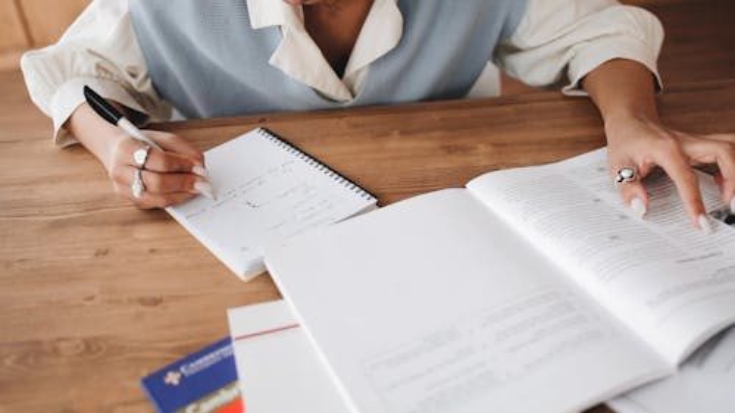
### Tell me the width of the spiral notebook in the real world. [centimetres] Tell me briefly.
From the image, the width of the spiral notebook is estimated at 16.3 cm.

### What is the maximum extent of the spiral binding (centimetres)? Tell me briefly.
Judging from the image, the spiral binding is about 13.1 cm long.

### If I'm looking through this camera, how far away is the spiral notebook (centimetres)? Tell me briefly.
The distance from the camera to the spiral notebook is 89.6 cm.

